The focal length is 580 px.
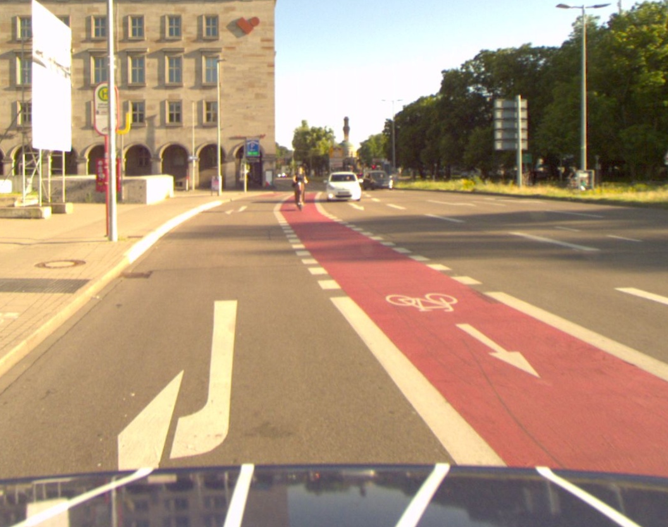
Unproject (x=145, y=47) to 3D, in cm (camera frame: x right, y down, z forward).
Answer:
(-1819, -2047, 5071)

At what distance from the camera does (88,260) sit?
9735mm

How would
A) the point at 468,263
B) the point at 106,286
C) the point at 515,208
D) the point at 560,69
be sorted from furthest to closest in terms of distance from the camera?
the point at 560,69 → the point at 515,208 → the point at 468,263 → the point at 106,286

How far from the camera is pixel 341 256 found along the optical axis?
11177mm

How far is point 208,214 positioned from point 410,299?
15.9m

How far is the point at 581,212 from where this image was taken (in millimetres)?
20101

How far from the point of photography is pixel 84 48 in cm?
4988

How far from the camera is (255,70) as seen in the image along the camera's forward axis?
5297 centimetres

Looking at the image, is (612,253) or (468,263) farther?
(612,253)

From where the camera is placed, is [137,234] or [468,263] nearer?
[468,263]

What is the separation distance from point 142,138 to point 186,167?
19.4 feet

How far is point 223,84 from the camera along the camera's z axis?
5265 centimetres

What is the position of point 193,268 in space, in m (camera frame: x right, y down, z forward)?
(-2.55, 0.09, 10.09)

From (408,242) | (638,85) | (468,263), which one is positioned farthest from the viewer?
(638,85)

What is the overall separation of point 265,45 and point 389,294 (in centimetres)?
5018

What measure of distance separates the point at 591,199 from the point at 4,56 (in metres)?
51.0

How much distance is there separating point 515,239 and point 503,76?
227 feet

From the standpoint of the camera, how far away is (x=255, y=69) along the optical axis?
5301 centimetres

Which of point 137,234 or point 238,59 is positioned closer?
point 137,234

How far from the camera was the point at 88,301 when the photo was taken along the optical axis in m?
7.17

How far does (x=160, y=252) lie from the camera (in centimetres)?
1196

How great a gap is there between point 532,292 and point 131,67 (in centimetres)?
5159

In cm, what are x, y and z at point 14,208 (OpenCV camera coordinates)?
(-1042, -173, 1731)
